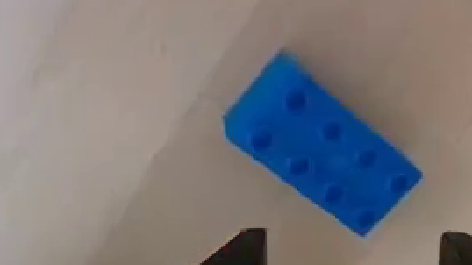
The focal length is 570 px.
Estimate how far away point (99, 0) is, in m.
0.175
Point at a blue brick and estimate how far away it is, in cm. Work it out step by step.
Location: (323, 167)
Edge pixels: (249, 88), (387, 211)
Apparent size = √((387 - 249)² + (211 - 88)²) = 185 px
Real size ≈ 6.2 cm
Depth = focal length × real size / apparent size = 570 × 6.2 / 185 = 19.1 cm
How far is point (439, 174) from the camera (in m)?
0.224
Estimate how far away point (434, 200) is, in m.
0.229
